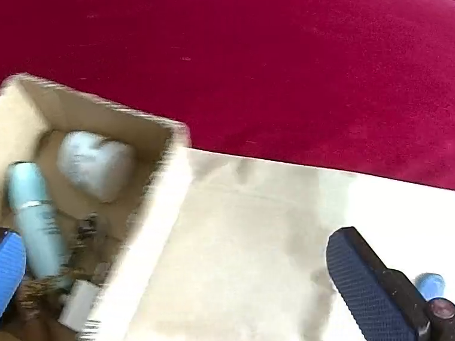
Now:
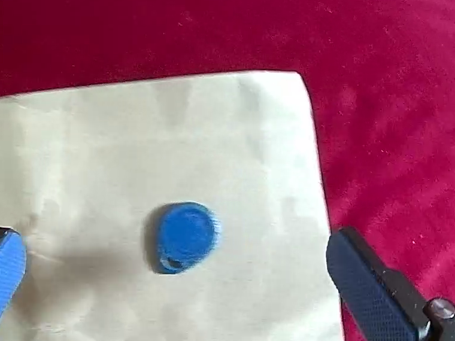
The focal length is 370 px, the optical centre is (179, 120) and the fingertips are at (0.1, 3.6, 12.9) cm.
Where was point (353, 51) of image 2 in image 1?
out of view
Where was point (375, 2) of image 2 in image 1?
out of view
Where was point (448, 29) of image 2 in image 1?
out of view
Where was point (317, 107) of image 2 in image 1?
out of view
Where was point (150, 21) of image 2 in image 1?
[426, 137]
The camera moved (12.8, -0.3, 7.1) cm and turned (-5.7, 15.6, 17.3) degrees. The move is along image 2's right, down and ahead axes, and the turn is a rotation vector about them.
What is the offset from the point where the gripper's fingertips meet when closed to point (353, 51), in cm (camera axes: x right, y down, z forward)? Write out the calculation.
In image 1: out of view, so can't triangulate
Depth ~ 19.9 cm
Right of the camera ~ 10.3 cm
Down from the camera ~ -4.1 cm
From the fingertips = (right, down, depth) - fingertips = (10.3, -4.1, 19.9) - (0.1, 3.6, 12.9) = (10.2, -7.7, 7.0) cm
Between the fingers? no
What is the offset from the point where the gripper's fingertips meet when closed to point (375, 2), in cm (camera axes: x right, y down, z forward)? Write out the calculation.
In image 1: out of view, so can't triangulate
Depth ~ 21.7 cm
Right of the camera ~ 13.4 cm
Down from the camera ~ -8.1 cm
From the fingertips = (right, down, depth) - fingertips = (13.4, -8.1, 21.7) - (0.1, 3.6, 12.9) = (13.3, -11.7, 8.8) cm
Between the fingers? no
